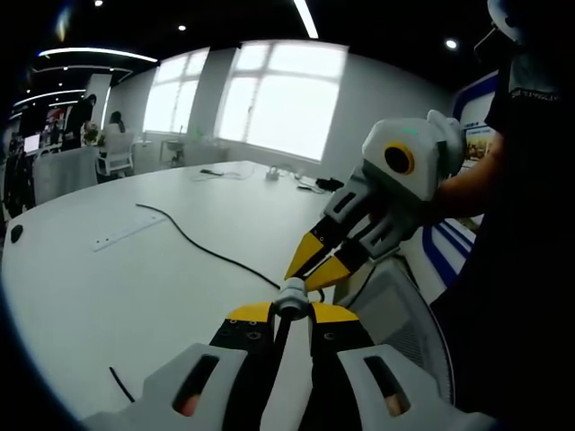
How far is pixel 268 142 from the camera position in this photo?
2633 millimetres

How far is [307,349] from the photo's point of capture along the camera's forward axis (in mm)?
280

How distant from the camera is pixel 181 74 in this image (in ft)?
8.63

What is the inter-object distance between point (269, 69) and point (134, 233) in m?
2.97

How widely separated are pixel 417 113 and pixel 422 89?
424mm

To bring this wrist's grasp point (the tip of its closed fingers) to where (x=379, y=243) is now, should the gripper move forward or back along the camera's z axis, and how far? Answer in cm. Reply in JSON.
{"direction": "forward", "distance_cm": 3.3}

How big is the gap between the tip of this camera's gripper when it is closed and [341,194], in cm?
11.3

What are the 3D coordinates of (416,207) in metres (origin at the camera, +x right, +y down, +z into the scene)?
(0.113, -0.009, 0.144)

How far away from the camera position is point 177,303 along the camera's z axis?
0.29 m

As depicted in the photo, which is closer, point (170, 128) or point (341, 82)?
point (341, 82)

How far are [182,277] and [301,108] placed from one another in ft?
8.54

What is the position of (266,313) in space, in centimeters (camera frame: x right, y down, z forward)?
(-1.3, 5.2, 9.3)

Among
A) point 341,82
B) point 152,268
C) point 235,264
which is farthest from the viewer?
point 341,82

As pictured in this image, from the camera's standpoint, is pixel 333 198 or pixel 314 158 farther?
pixel 314 158

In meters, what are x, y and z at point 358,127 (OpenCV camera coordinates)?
(0.869, -1.163, 2.139)

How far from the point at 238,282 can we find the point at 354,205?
0.33 meters

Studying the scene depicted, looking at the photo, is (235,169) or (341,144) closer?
(235,169)

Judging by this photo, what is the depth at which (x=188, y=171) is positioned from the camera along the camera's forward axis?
118.6 centimetres

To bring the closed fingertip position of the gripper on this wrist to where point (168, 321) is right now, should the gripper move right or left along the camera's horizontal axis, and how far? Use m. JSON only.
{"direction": "left", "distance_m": 0.218}

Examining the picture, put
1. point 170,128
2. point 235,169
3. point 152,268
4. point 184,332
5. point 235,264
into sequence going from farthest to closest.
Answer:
point 170,128
point 235,169
point 235,264
point 152,268
point 184,332

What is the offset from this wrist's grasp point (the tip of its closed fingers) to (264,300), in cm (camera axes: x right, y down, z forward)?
(-5.8, 11.7, 25.9)

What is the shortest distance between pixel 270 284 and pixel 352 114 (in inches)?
94.66

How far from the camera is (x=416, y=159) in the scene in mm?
113

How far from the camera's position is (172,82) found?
8.978 feet

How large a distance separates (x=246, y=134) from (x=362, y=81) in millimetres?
1879

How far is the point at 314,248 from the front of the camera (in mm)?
162

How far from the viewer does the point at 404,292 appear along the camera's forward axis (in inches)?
10.35
